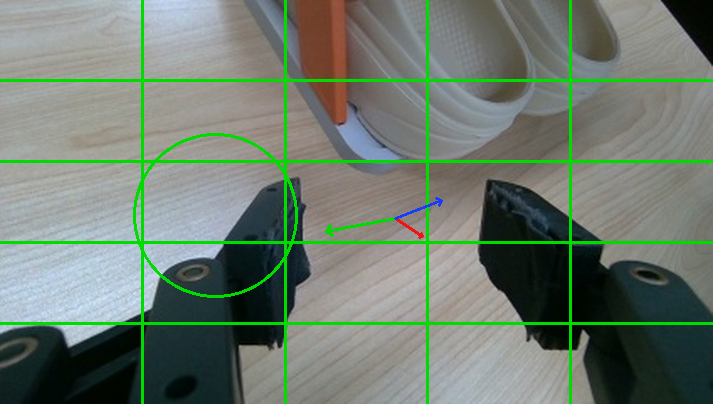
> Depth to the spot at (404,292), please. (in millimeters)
around 186 mm
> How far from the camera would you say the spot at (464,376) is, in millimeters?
around 181 mm
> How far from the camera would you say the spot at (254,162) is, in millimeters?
around 182 mm
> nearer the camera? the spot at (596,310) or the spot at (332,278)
the spot at (596,310)
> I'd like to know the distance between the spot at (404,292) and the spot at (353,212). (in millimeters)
around 48 mm
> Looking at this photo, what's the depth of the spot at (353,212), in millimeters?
around 191 mm
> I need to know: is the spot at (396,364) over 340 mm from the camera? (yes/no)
no
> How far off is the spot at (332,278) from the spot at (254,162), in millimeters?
around 69 mm
